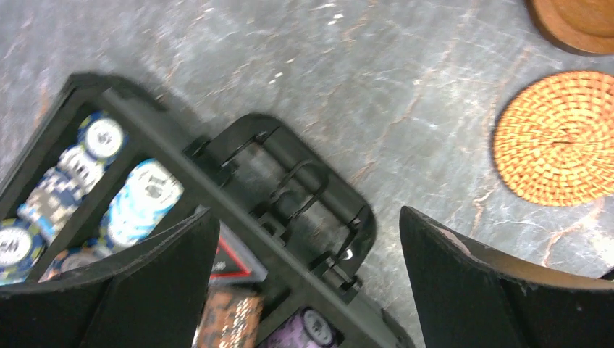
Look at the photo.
Please determine how far apart the surface at (350, 171) and the surface at (358, 212) are. Give it in mm. -> 34 millimeters
How far is the surface at (489, 183) from where the picture was taken (mm)? -> 240 millimeters
How far would I have to move to get from the surface at (366, 137) to the surface at (470, 35) in a straight line (mm)? -> 102 millimeters
Order the surface at (175, 255) and the surface at (366, 137) by distance to the camera: which is closest? -> the surface at (175, 255)
